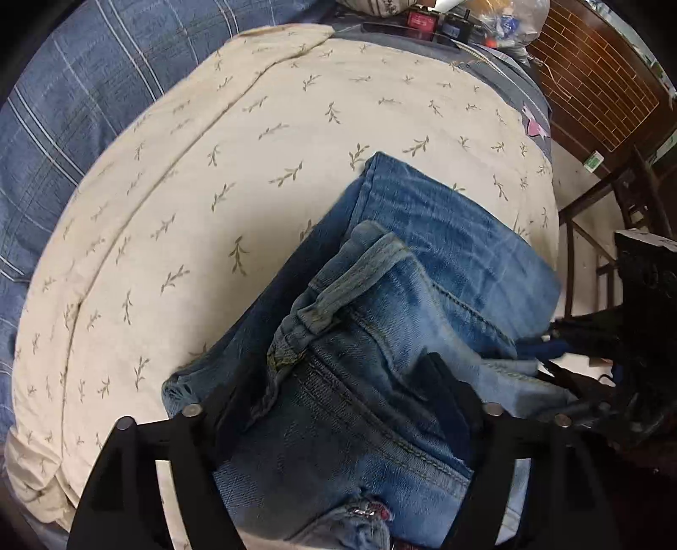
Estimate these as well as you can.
- whats closer to the camera point 400,374 or point 459,387
- point 459,387
- Are the camera and point 399,274 less than 9 centimeters apart? True or false?
- false
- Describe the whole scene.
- A gripper with two black fingers is positioned over a pair of blue jeans on a cream fabric with a small leafy print. Blue striped fabric shows on the left, and a plastic bag and some small items sit at the top. A dark wooden piece of furniture and a brick-patterned brown surface are on the right, where another dark device is also partly visible.
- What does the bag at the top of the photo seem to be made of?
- It seems to be made of clear, thin plastic.
- How far is the folded jeans located at 381,303 from where the picture was taken? A rough figure will do.
- around 12 centimeters
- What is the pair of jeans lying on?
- a cream sheet with a leafy sprig print
